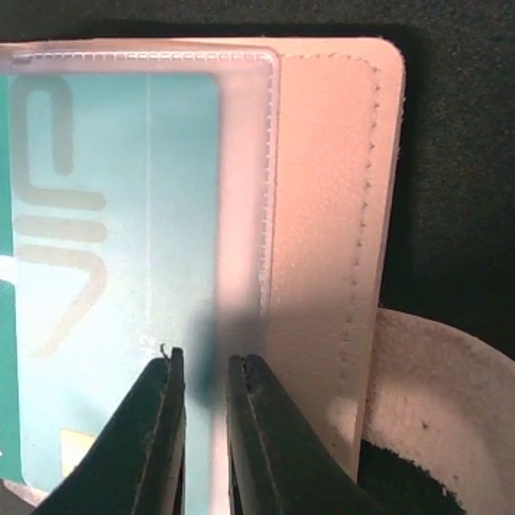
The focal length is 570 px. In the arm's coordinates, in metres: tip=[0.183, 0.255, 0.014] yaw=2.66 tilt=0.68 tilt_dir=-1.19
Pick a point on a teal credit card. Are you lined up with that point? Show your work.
Teal credit card: pixel (88, 172)
Going straight down, the gripper lands at: (218, 380)
Error right in the picture ≈ -0.023 m
Error up in the picture ≈ 0.036 m
Picture right, in the arm's axes = (cos(yaw), sin(yaw)) = (cos(2.66), sin(2.66)) = (-0.886, 0.463)
Picture up, in the arm's axes = (-sin(yaw), cos(yaw)) = (-0.463, -0.886)
Move = error right × picture right + error up × picture up = -0.023 × (-0.886, 0.463) + 0.036 × (-0.463, -0.886) = (0.004, -0.043) m
New position = tip + move = (0.183, 0.255) + (0.004, -0.043) = (0.187, 0.212) m
Length of the move = √(0.004² + (-0.043)²) = 0.043 m
Lined up (within 0.02 m)? 0.043 ≥ 0.02, so no
